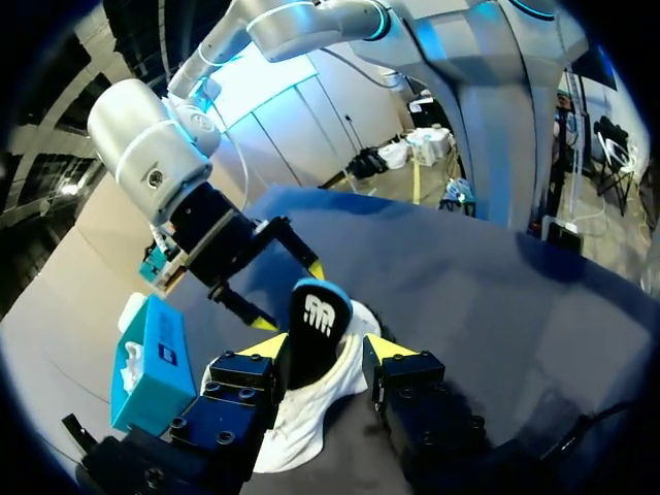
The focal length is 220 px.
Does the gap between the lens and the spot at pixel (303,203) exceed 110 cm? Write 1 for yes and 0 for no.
0
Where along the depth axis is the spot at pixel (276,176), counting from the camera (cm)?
~213.4 cm.
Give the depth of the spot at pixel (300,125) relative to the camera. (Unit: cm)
~196.2 cm.
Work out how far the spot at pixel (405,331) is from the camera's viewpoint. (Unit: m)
~0.274 m.
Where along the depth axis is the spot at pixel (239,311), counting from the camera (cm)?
~24.9 cm.
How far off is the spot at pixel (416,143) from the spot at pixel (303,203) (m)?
~1.729 m.
